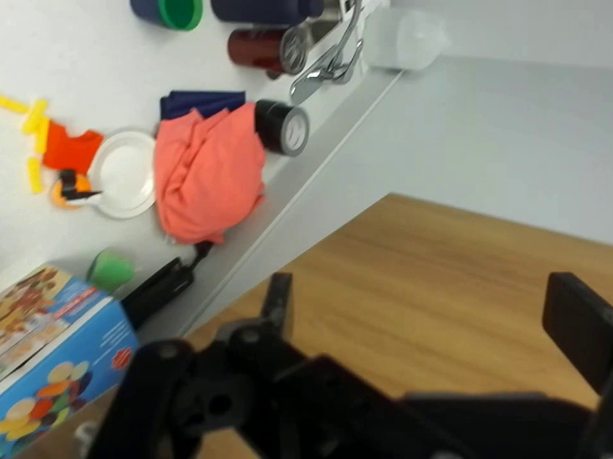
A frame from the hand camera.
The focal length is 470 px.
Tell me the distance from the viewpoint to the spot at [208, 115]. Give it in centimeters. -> About 93.6 centimeters.
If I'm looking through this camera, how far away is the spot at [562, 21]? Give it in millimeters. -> About 1204 millimeters.
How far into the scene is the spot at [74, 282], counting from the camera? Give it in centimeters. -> About 70.6 centimeters.
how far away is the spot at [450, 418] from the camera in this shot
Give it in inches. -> About 3.5 inches.
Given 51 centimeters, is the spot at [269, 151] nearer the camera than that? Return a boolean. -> False
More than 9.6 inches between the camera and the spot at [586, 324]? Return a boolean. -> False
